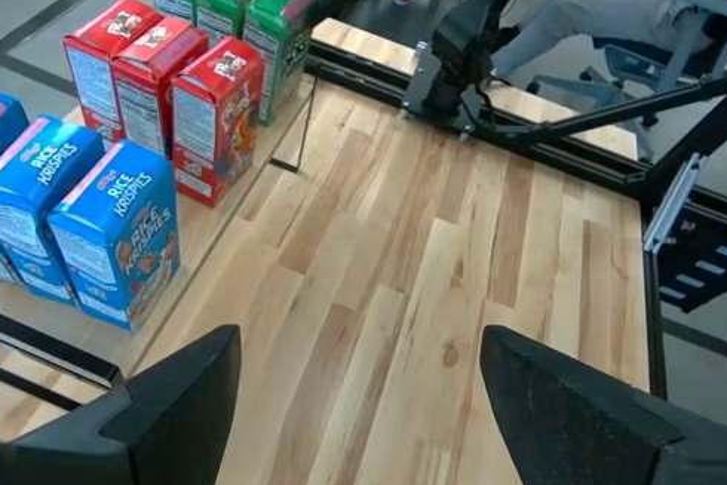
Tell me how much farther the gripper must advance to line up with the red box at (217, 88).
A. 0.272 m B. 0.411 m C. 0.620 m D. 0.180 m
A
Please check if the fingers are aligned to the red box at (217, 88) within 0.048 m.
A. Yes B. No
B
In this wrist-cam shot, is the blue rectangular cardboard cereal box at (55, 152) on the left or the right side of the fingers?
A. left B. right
A
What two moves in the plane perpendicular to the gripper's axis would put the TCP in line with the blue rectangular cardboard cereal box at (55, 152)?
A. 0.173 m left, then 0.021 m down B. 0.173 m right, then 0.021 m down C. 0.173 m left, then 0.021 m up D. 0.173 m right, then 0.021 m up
C
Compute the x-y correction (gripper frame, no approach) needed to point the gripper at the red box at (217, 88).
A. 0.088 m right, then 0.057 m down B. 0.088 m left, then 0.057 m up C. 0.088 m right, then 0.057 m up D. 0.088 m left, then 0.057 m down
B
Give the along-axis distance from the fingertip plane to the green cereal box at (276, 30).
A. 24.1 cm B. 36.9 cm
B
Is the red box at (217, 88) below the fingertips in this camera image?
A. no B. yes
A
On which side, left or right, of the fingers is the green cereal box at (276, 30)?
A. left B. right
A
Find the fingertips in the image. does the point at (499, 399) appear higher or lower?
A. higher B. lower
B
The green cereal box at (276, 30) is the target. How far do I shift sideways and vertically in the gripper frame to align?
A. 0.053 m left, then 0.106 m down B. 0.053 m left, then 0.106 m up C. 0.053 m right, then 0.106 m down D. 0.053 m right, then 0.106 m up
B
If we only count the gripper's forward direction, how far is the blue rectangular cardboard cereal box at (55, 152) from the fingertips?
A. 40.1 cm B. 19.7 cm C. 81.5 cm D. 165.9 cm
B
